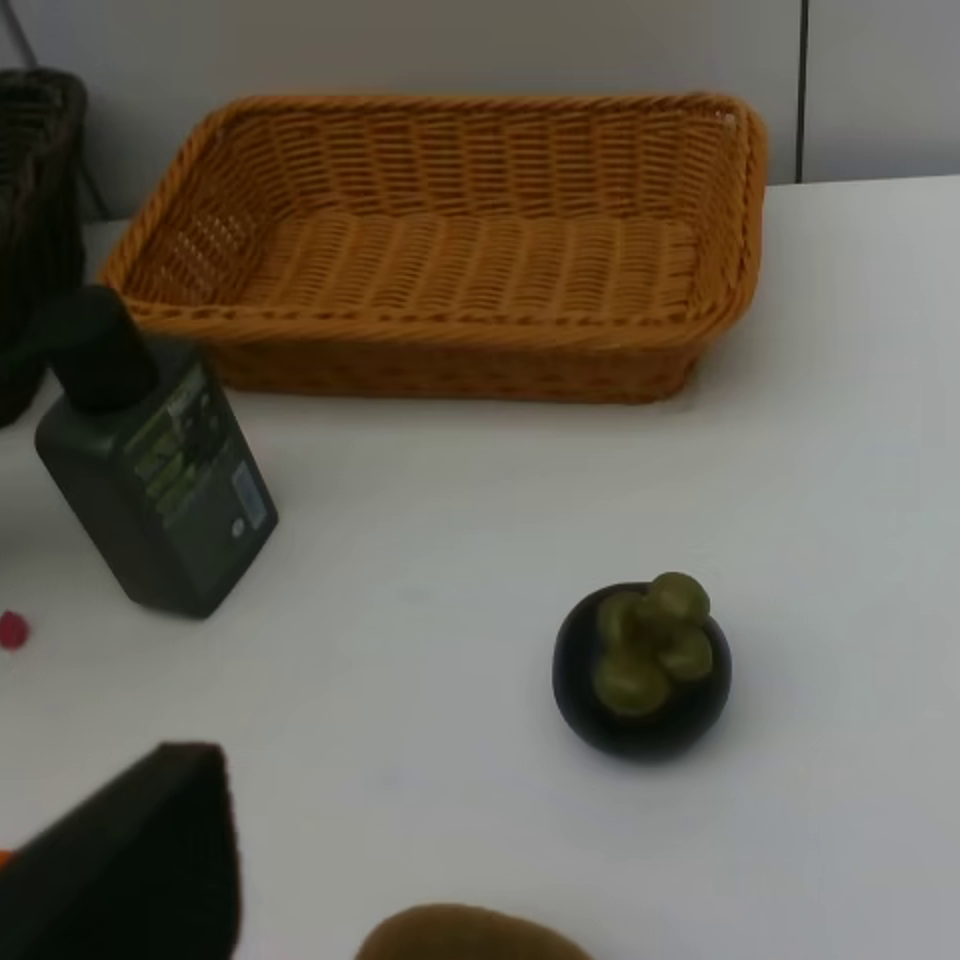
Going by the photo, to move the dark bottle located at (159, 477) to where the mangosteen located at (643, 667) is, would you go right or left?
right
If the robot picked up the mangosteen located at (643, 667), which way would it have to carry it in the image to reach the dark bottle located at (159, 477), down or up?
up
